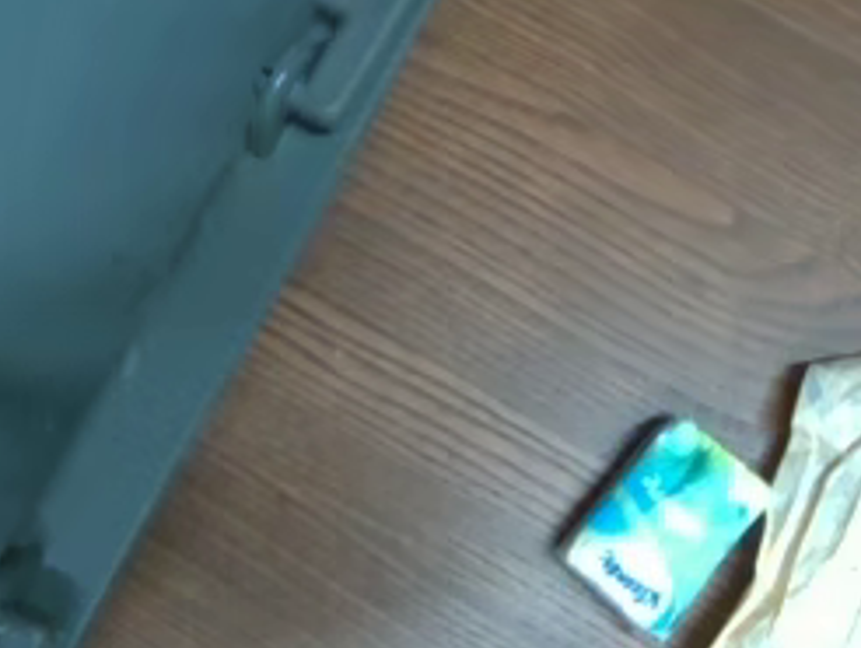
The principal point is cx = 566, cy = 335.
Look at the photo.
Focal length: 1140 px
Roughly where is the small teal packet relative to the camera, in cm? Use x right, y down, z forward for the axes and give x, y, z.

(4.5, 6.5, 44.0)

